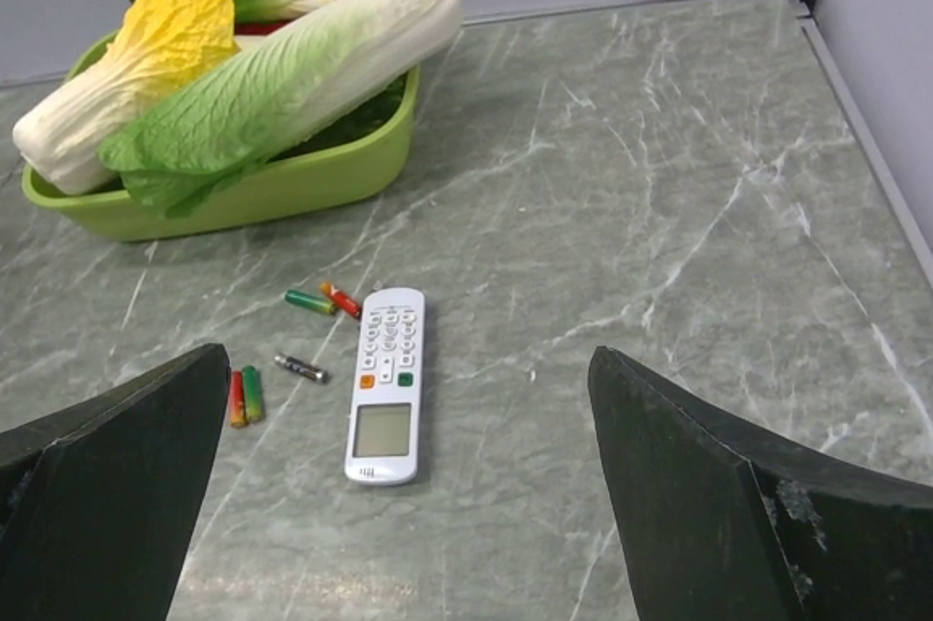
Lateral offset, tool tip to the white remote at (380,456)?
1.0 inches left
How far ahead, along the approach direction, is the white remote at (380,456) from the gripper fingers?
3.5 inches
